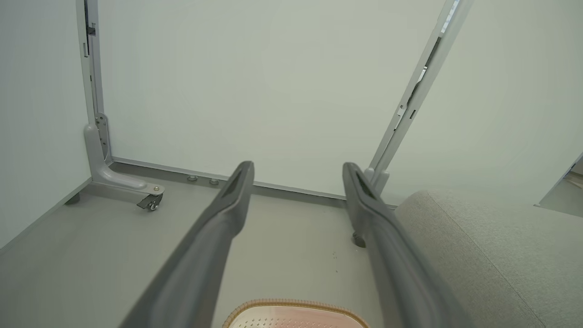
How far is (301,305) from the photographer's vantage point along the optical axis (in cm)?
43.8

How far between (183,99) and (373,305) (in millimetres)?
838

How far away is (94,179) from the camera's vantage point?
652 mm

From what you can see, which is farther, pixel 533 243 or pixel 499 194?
pixel 499 194

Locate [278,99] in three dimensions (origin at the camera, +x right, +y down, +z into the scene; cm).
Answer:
(-4.3, -18.7, 72.6)

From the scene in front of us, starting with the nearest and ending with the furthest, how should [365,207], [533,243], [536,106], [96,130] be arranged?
[365,207]
[533,243]
[96,130]
[536,106]

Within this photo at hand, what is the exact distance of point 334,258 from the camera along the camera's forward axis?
2.429ft

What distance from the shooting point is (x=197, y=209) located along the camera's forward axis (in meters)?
0.771

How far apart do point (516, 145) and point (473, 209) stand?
2.004 feet

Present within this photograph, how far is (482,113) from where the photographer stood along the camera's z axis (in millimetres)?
805

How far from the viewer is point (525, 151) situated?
90.6 cm

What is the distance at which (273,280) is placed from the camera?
62.2 cm

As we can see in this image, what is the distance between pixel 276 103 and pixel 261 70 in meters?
0.111

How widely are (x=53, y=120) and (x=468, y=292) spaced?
95.4 centimetres

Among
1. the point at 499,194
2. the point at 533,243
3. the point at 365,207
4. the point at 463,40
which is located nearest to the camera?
the point at 365,207

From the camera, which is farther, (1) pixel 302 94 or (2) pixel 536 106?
(2) pixel 536 106

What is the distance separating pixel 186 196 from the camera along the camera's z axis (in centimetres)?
80.9

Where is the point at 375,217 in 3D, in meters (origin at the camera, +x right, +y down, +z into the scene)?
(0.029, 0.021, 0.078)

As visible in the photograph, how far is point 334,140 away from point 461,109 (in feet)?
1.551

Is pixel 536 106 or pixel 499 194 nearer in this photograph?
pixel 536 106

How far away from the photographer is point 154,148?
76.8 centimetres

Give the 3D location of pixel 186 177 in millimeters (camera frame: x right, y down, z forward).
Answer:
(-425, 83, 902)

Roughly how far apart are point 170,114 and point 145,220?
343 mm
